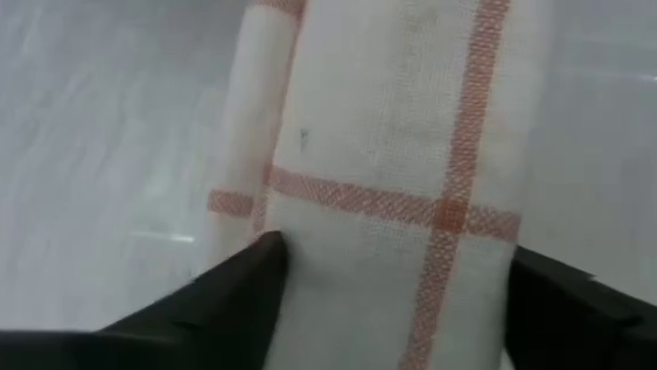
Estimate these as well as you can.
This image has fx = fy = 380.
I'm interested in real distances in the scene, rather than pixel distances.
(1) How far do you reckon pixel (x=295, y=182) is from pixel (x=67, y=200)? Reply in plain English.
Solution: The distance separating pixel (x=295, y=182) and pixel (x=67, y=200) is roughly 8.3 cm.
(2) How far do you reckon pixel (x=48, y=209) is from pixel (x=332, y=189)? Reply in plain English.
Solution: The distance separating pixel (x=48, y=209) and pixel (x=332, y=189) is roughly 9.8 cm.
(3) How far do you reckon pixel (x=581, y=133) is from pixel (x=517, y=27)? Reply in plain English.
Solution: The distance separating pixel (x=581, y=133) and pixel (x=517, y=27) is roughly 6.6 cm.
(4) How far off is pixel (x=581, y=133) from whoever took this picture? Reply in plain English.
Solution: The z-distance from the camera to pixel (x=581, y=133) is 13.5 cm.
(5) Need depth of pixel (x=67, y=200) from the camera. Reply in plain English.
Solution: Pixel (x=67, y=200) sits 12.8 cm from the camera.
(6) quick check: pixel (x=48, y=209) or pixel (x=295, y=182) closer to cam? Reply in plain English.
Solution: Between pixel (x=295, y=182) and pixel (x=48, y=209), the nearer to the camera turns out to be pixel (x=295, y=182).
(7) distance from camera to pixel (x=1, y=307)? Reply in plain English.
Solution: In camera coordinates, pixel (x=1, y=307) has a depth of 12.3 cm.
